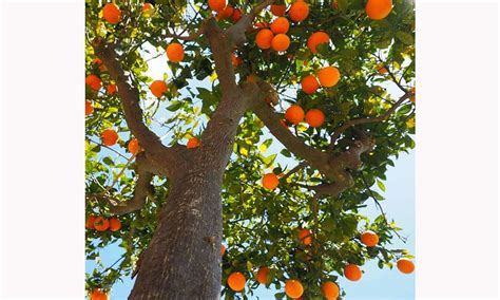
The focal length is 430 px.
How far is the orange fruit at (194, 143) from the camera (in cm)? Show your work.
Edges: (186, 143), (200, 142)
Real size ≈ 9.1 cm
Size in pixels = √((200 − 186)² + (143 − 142)²) = 14 px
Distance = focal length × real size / size in pixels = 430 × 9.1 / 14 = 279.5 cm
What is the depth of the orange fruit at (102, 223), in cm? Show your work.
Edges: (94, 224), (109, 224)
Real size ≈ 11.1 cm
Size in pixels = 109 − 94 = 15 px
Distance = focal length × real size / size in pixels = 430 × 11.1 / 15 = 318.2 cm
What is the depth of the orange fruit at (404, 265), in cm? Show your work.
Edges: (396, 266), (415, 266)
Real size ≈ 12.4 cm
Size in pixels = 415 − 396 = 19 px
Distance = focal length × real size / size in pixels = 430 × 12.4 / 19 = 280.6 cm
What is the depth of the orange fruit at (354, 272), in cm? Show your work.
Edges: (343, 272), (362, 272)
Real size ≈ 12.5 cm
Size in pixels = 362 − 343 = 19 px
Distance = focal length × real size / size in pixels = 430 × 12.5 / 19 = 282.9 cm
